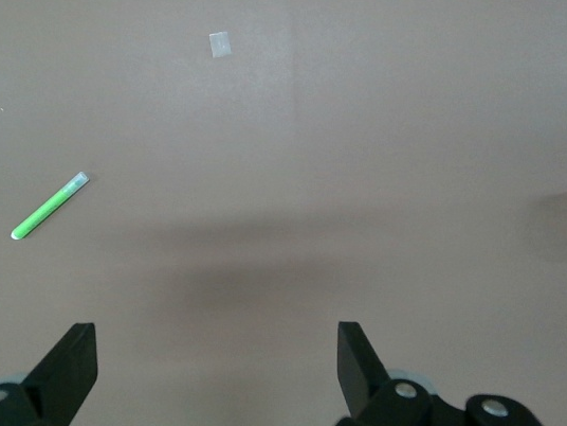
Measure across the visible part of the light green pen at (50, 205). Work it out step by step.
Physical span ≈ 13.6 cm
Endpoints: (12, 238), (86, 175)
Span in the image = √((86 − 12)² + (238 − 175)²) = 97 px
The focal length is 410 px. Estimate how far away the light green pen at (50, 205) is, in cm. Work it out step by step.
Distance from the camera = focal length × physical span / span in the image = 410 × 13.6 / 97 = 57.5 cm
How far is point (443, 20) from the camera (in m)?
0.518
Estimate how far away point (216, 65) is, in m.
0.532
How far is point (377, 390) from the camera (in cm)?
11.1
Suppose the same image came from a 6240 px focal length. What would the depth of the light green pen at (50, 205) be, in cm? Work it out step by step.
Distance from the camera = focal length × physical span / span in the image = 6240 × 13.6 / 97 = 874.9 cm
